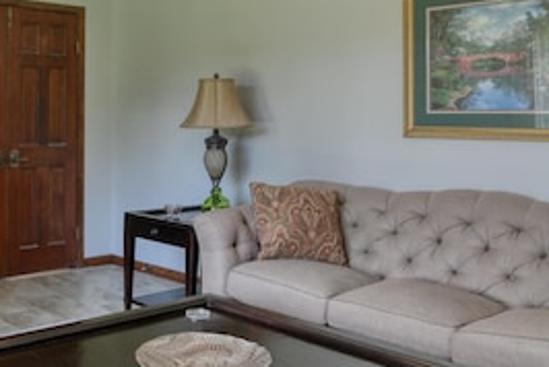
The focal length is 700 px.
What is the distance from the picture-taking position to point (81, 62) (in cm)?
553

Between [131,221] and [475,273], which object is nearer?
[475,273]

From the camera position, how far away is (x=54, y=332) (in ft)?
7.81

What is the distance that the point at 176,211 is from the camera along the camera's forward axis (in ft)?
14.8

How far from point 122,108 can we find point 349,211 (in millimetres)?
2585

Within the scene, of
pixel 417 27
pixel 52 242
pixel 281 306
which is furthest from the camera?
pixel 52 242

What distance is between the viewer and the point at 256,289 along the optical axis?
3477 millimetres

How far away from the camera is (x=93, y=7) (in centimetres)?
558

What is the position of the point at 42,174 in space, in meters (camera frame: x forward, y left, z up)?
(5.36, 1.84, 0.07)

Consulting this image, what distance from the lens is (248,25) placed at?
476 centimetres

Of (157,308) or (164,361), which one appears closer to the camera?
(164,361)

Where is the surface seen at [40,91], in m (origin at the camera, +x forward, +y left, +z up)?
(5.28, 1.84, 0.72)

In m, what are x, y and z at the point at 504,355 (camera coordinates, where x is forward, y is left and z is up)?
(2.69, -0.78, -0.59)

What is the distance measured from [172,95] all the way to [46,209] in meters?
1.35

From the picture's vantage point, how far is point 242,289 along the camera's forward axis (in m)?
3.54

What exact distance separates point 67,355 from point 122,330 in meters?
0.29

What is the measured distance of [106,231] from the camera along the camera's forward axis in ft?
19.2

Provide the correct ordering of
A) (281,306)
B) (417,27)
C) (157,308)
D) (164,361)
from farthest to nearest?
(417,27) → (281,306) → (157,308) → (164,361)

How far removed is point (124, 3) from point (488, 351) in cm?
409

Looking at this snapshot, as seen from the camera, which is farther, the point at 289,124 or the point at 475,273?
the point at 289,124

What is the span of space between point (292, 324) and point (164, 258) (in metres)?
2.99

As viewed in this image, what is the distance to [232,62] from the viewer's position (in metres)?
4.89

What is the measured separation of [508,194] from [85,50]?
11.4 ft
